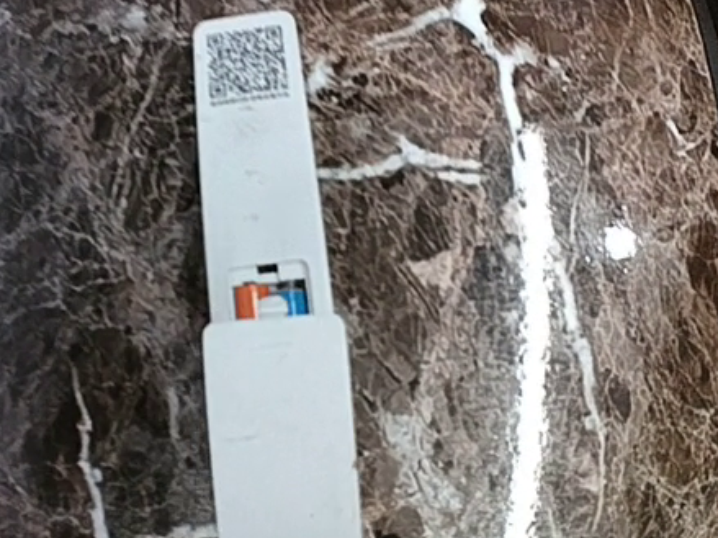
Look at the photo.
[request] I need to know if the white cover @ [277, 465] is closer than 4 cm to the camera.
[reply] Nope.
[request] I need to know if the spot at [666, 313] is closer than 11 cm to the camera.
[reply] Nope.
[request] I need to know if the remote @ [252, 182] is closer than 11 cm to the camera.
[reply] Nope.
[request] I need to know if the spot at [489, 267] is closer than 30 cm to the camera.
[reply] Yep.
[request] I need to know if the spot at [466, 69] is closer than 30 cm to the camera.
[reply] Yep.
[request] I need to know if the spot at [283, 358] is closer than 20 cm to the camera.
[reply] Yep.
